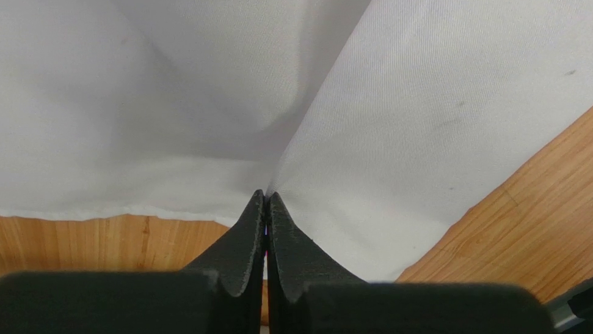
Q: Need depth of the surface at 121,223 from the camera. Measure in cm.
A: approximately 20.7 cm
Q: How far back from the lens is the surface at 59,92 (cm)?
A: approximately 15.0 cm
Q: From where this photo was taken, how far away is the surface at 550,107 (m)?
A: approximately 0.158 m
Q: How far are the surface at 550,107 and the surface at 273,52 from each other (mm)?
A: approximately 109 mm
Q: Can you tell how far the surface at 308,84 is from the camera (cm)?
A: approximately 15.0 cm
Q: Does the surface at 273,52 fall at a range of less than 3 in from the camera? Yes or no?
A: no
